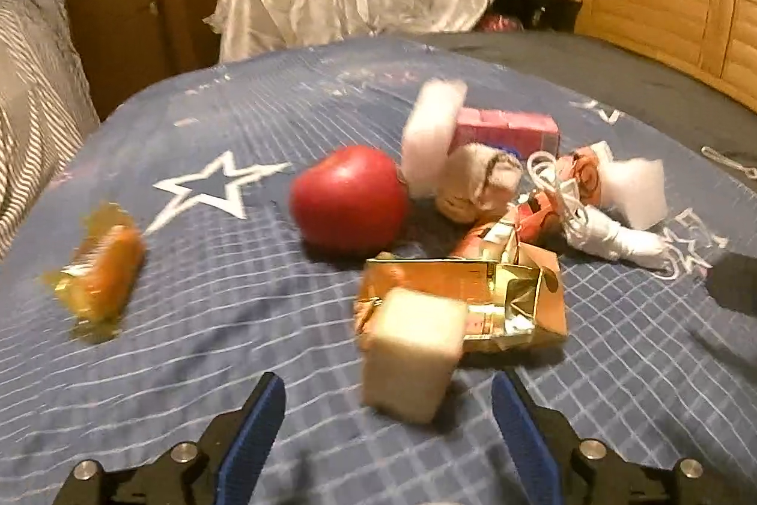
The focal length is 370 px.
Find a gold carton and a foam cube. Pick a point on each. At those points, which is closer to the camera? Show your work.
Gold carton: at (483, 305), depth ≈ 15.6 cm
Foam cube: at (411, 362), depth ≈ 12.7 cm
Comparison: 12.7 < 15.6
Closer: foam cube
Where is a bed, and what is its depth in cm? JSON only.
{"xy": [243, 275], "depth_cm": 21.5}
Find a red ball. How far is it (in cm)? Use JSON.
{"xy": [351, 200], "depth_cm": 20.8}
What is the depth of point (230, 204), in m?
0.28
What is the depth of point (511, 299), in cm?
15.6
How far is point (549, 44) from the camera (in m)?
0.94
